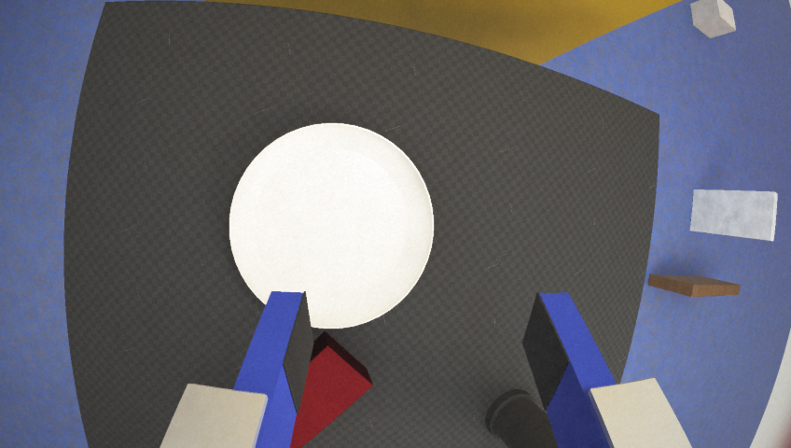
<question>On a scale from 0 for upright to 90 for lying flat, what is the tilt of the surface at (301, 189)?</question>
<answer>90 degrees</answer>
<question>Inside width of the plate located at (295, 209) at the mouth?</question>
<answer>24.0 centimeters</answer>
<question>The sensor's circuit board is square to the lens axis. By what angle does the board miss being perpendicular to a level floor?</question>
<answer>76 degrees</answer>
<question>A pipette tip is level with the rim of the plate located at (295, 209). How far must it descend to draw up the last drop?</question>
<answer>2.5 centimeters</answer>
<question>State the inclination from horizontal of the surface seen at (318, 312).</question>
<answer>33 degrees</answer>
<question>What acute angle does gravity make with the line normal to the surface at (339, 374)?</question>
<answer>0 degrees</answer>
